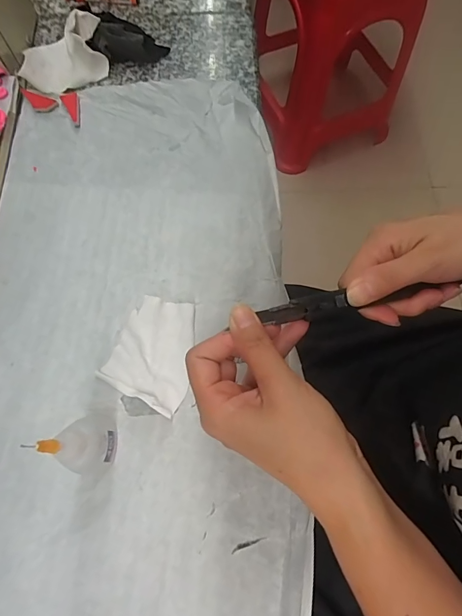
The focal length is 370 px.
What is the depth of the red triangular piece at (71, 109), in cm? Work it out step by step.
Opposite edges: (64, 93), (79, 127)
Real span ~ 3.3 cm
Apparent span = sqrt((79 - 64)**2 + (127 - 93)**2) = 37 px
Distance from the camera = focal length * real span / apparent span = 370 * 3.3 / 37 = 33.0 cm
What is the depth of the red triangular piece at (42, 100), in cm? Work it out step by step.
Opposite edges: (21, 91), (58, 106)
Real span ~ 3.6 cm
Apparent span = sqrt((58 - 21)**2 + (106 - 91)**2) = 40 px
Distance from the camera = focal length * real span / apparent span = 370 * 3.6 / 40 = 33.3 cm
